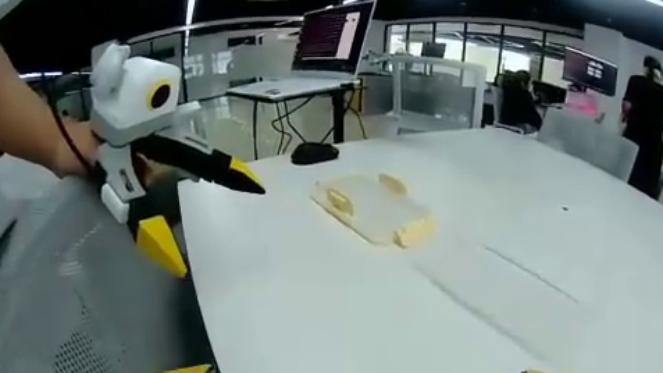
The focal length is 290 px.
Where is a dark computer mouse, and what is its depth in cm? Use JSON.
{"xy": [309, 153], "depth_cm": 57.8}
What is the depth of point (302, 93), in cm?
61.6
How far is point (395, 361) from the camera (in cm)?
21.7
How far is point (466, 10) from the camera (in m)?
4.113
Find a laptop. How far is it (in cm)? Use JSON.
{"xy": [334, 31], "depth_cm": 71.5}
